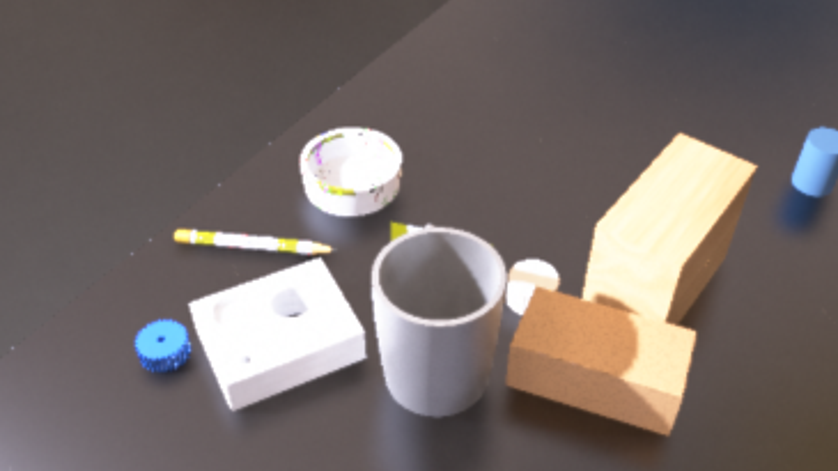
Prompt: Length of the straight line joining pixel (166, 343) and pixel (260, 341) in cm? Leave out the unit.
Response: 7

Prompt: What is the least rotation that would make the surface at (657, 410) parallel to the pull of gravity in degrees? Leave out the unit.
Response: 0

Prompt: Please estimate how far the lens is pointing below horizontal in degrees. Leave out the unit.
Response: 44

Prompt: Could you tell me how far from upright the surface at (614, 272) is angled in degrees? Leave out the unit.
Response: 0

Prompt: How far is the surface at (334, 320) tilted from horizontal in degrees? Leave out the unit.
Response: 0

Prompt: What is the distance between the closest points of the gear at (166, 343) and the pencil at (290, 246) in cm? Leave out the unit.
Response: 9

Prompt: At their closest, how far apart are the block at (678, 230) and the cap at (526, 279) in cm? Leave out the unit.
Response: 2

